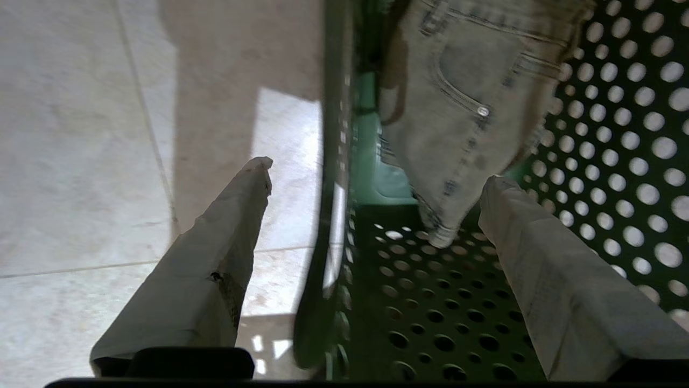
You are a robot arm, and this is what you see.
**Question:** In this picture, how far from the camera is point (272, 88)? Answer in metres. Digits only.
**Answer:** 0.434

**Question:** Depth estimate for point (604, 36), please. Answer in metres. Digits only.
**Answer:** 0.293

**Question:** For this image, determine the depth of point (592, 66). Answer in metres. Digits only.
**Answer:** 0.308

